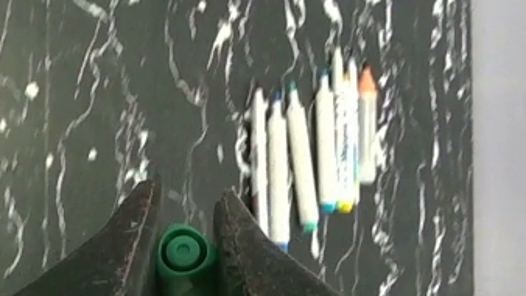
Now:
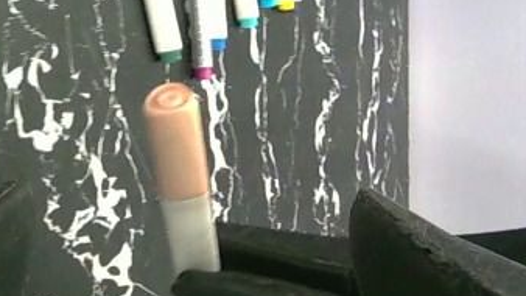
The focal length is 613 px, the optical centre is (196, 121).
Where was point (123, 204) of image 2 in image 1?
out of view
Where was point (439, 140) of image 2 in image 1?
out of view
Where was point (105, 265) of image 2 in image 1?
out of view
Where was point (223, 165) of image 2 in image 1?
out of view
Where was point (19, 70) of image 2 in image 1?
hidden
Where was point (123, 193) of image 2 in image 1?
out of view
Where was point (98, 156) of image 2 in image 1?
out of view
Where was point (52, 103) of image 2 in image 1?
out of view
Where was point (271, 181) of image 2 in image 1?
out of view
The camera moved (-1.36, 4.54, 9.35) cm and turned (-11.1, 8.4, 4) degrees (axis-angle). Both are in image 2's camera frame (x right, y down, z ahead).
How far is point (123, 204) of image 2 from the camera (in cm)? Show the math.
Match in image 1: out of view, so can't triangulate
Depth by eye ~ 30.4 cm
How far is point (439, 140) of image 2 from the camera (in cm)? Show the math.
Match in image 1: out of view, so can't triangulate
Depth by eye ~ 71.6 cm
